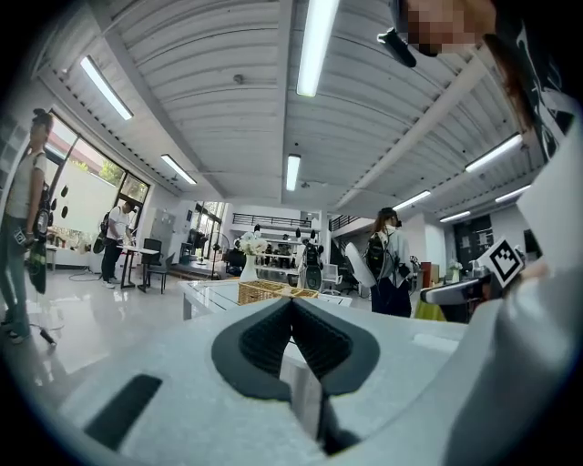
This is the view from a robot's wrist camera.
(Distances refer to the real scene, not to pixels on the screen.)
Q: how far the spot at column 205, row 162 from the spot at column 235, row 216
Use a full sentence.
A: A straight line from the spot at column 205, row 162 to the spot at column 235, row 216 would be 2.47 meters long.
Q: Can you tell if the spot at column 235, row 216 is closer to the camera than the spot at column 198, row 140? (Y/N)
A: N
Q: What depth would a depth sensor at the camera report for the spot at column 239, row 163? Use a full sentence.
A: The distance between the lens and the spot at column 239, row 163 is 2.79 meters.
